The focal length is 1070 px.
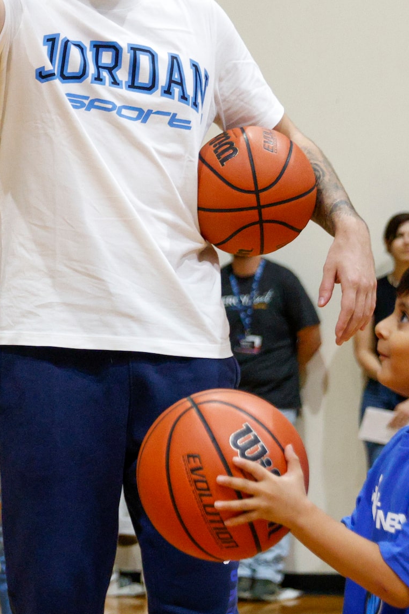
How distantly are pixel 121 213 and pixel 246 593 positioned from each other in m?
4.37

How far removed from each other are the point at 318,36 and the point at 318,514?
5.03m

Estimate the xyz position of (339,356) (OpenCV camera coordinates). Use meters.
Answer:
(0.80, 0.29, 6.37)

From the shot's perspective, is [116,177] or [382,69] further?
[382,69]

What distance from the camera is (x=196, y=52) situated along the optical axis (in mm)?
2159

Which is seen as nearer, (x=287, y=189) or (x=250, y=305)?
(x=287, y=189)

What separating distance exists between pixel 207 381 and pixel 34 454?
0.35 metres

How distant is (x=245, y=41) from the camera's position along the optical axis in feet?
21.6

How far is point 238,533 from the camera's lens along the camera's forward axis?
182cm

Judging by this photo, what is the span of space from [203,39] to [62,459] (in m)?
0.89

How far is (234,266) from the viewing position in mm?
6300

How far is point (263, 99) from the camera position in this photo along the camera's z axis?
239cm

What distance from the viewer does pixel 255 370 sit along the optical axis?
6112mm

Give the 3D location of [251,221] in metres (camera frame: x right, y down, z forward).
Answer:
(0.10, -0.18, 2.21)

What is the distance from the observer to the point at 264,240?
2.29 m

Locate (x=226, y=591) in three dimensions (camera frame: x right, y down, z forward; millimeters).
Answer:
(42, 538, 2072)

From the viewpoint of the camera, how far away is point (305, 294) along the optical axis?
6.26 metres

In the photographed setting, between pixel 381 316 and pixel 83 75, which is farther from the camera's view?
pixel 381 316

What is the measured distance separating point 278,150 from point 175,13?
363mm

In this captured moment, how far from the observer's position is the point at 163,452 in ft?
6.11

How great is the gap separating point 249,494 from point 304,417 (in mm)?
4657
